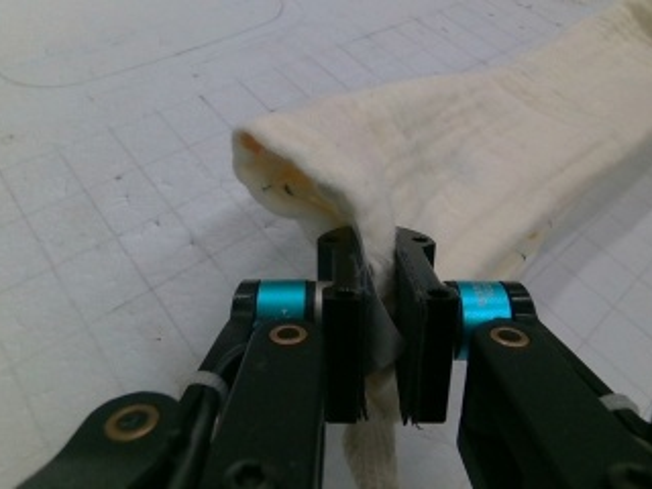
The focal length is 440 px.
distance camera the cloth at column 508, row 153
Write "null" for anything that's not in the picture. Answer: 177 millimeters.
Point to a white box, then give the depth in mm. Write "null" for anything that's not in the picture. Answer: null
What depth would a depth sensor at the camera report for the point at column 196, row 66? Answer: 200 millimeters.
